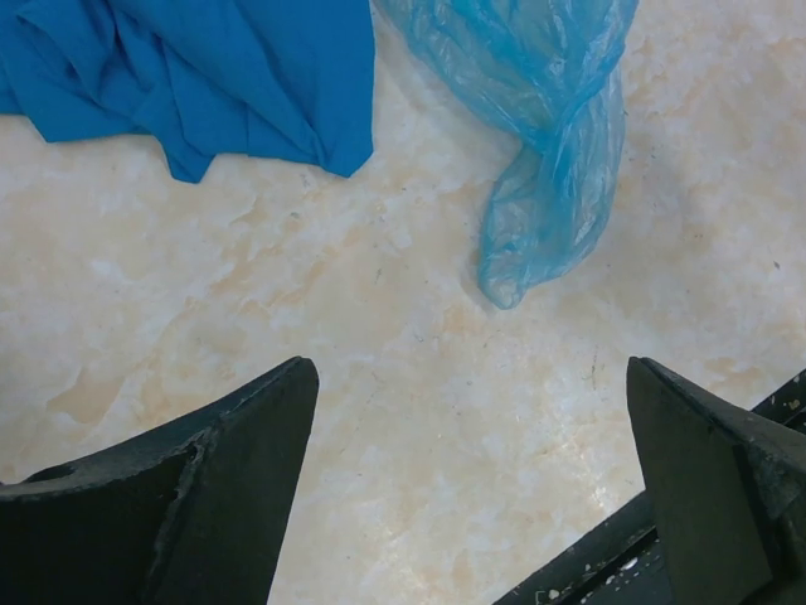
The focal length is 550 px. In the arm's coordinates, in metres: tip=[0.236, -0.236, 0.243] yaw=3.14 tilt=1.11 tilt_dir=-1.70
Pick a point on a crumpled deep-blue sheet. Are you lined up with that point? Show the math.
Crumpled deep-blue sheet: pixel (198, 76)
Going straight down, the gripper lands at: (388, 405)
Offset right in the image ≈ -0.128 m
Offset up in the image ≈ 0.194 m
Image right, in the arm's axes = (cos(yaw), sin(yaw)) = (cos(3.14), sin(3.14)) = (-1.000, 0.002)
Image up, in the arm's axes = (-sin(yaw), cos(yaw)) = (-0.002, -1.000)
Move = offset right × image right + offset up × image up = -0.128 × (-1.000, 0.002) + 0.194 × (-0.002, -1.000) = (0.128, -0.194) m
Target = tip + move = (0.236, -0.236) + (0.128, -0.194) = (0.364, -0.430) m
Length of the move = √(0.128² + (-0.194)²) = 0.232 m
Lined up (within 0.02 m)? 0.232 ≥ 0.02, so no
